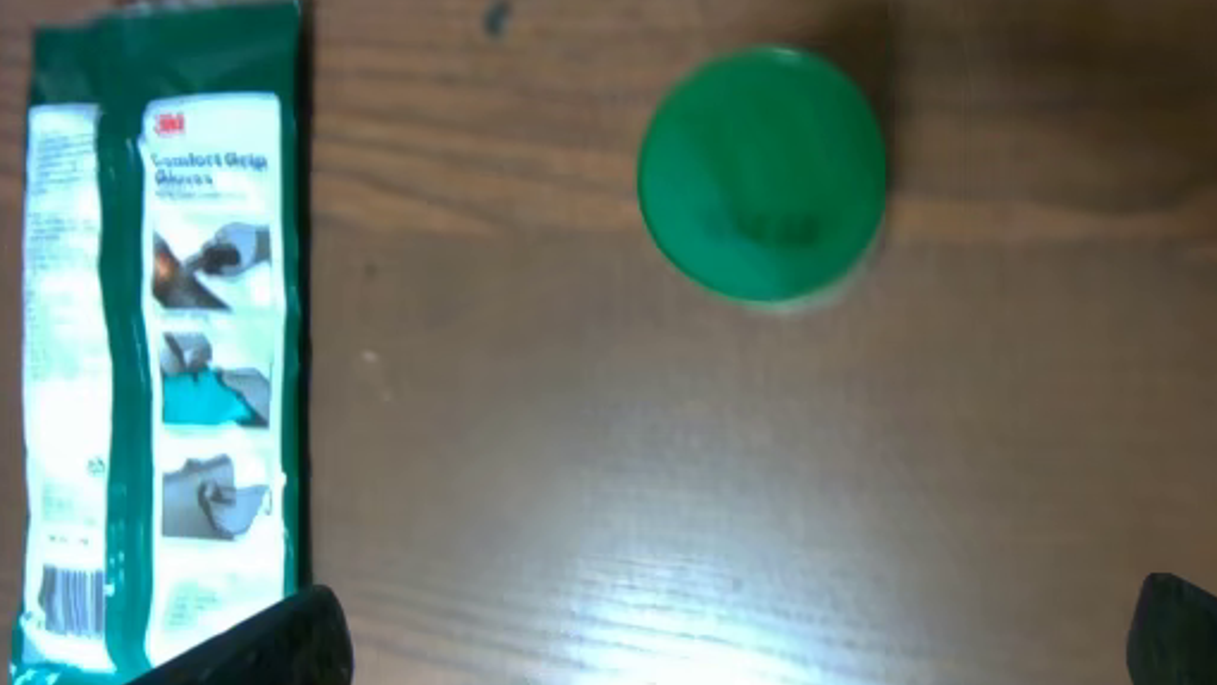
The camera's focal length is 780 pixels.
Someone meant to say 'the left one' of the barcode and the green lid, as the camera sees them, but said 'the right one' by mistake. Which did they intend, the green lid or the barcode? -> the barcode
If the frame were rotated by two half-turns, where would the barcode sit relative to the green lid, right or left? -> left
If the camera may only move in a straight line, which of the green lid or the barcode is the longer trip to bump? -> the barcode
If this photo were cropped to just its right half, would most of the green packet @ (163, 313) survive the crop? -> no
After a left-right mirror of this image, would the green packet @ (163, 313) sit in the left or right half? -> right
